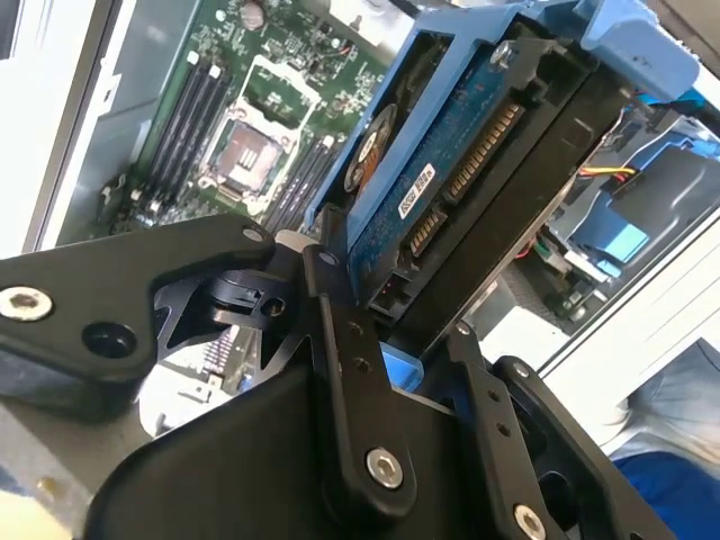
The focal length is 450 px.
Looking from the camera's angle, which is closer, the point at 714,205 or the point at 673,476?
the point at 714,205

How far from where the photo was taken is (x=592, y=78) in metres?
0.089

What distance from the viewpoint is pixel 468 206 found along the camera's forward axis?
0.342 ft

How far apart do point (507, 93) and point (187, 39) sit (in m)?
0.392

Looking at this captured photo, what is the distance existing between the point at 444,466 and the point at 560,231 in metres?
0.312

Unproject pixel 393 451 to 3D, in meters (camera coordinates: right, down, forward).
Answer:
(0.006, 0.029, 0.070)

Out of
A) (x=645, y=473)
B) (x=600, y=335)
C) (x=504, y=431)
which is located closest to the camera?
(x=504, y=431)

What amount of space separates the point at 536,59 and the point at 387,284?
0.061 m

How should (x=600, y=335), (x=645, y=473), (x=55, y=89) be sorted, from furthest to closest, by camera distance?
1. (x=645, y=473)
2. (x=600, y=335)
3. (x=55, y=89)

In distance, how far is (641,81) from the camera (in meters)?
0.086

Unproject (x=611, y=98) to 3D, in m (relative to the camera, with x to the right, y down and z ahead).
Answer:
(0.052, -0.034, 0.090)

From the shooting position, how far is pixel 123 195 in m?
0.459

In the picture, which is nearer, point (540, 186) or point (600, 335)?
point (540, 186)

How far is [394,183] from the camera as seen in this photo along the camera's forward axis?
133mm

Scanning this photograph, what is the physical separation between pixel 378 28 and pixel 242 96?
16.0 centimetres

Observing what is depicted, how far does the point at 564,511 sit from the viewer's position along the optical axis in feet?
0.304

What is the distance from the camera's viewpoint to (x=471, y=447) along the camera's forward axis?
0.084 m

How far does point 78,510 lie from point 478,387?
0.244 ft

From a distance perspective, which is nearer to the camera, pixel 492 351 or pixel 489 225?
pixel 489 225

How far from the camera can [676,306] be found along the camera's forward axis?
1.868 ft

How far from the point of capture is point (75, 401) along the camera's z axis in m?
0.062

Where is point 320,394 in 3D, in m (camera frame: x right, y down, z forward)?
(-0.007, 0.023, 0.079)

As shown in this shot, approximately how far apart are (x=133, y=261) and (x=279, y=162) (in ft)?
1.255
